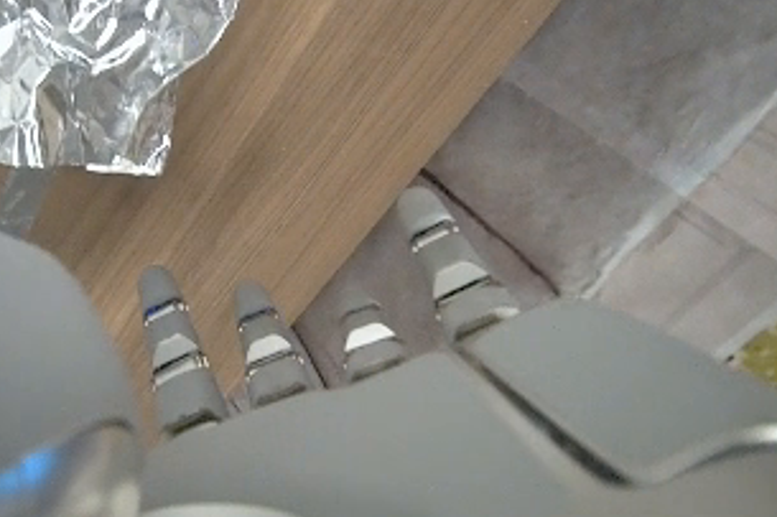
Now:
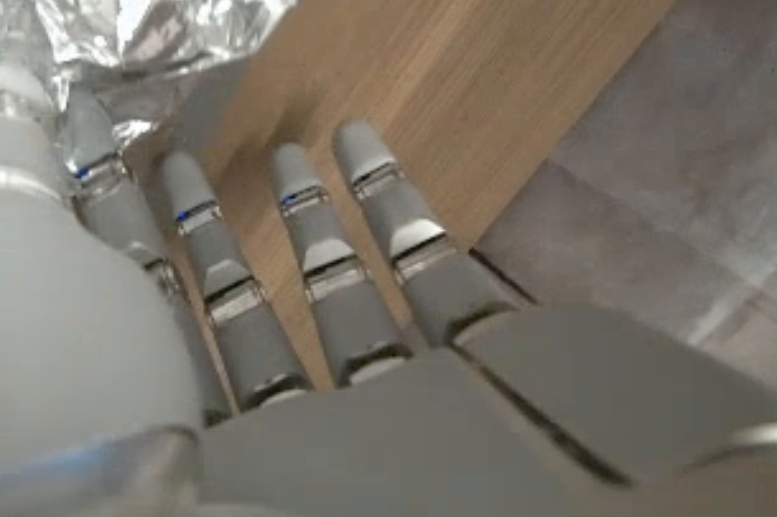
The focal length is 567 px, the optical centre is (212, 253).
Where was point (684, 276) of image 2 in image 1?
[619, 189]
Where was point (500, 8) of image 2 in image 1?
out of view
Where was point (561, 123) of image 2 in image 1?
[514, 38]
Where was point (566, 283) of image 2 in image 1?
[511, 201]
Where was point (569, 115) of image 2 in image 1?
[522, 30]
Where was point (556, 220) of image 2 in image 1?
[505, 138]
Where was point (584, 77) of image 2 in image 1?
out of view
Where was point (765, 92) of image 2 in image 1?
[707, 6]
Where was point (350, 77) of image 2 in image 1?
out of view
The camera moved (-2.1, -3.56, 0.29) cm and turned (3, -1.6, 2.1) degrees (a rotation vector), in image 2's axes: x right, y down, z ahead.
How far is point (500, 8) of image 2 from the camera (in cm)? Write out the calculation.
Same point in image 1: out of view, so can't triangulate
Estimated depth ≈ 23.2 cm
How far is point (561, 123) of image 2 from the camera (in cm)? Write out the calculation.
Same point in image 1: (514, 38)
Lens distortion: small, but non-square pixels can throw off triangulation
Estimated depth ≈ 33.1 cm
